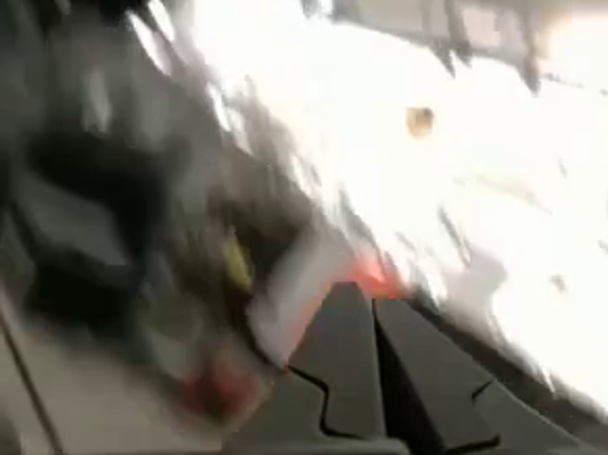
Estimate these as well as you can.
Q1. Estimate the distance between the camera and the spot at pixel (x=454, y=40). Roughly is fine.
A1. ~7 ft

